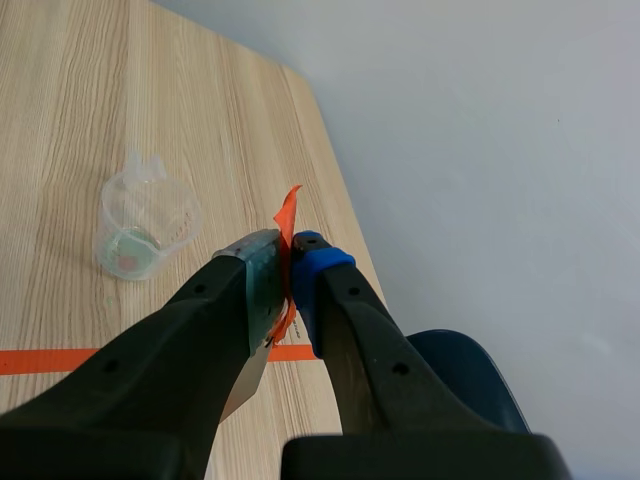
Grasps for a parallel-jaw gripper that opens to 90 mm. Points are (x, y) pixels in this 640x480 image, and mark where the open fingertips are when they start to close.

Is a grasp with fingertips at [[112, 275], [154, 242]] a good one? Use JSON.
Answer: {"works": true}

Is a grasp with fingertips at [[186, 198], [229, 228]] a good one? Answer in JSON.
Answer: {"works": false, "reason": "misses"}

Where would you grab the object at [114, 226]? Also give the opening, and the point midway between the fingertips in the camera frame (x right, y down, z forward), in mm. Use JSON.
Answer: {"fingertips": [[99, 175], [140, 214]], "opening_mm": 56, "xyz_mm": [-207, -43, 391]}

